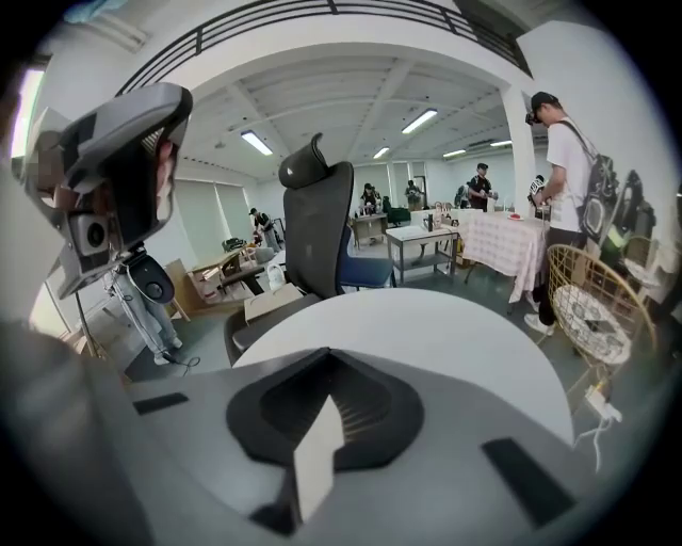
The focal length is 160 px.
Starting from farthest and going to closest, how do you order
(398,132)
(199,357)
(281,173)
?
(398,132), (199,357), (281,173)

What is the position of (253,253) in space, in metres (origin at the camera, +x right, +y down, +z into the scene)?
(-2.321, -0.518, 4.167)

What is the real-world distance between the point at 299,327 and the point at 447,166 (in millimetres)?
7824

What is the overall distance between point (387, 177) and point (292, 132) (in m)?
3.963

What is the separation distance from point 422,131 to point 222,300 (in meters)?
5.967

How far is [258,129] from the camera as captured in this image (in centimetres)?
209.7

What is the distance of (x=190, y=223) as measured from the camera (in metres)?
2.481

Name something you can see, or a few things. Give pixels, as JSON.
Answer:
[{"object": "table", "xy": [426, 320]}, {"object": "knife", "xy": [318, 453]}]

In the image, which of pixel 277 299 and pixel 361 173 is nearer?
pixel 277 299

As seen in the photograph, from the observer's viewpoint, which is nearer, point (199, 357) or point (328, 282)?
point (328, 282)

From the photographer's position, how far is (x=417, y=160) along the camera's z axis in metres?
5.079

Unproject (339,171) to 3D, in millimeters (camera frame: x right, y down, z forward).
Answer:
(10, -326, 470)

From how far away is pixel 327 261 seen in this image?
1.874 feet

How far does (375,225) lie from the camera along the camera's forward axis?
351.9 cm

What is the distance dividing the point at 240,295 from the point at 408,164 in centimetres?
686.0

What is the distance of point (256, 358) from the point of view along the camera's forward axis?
252mm

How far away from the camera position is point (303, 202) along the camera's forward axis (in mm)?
664

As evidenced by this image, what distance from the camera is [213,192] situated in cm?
323.9
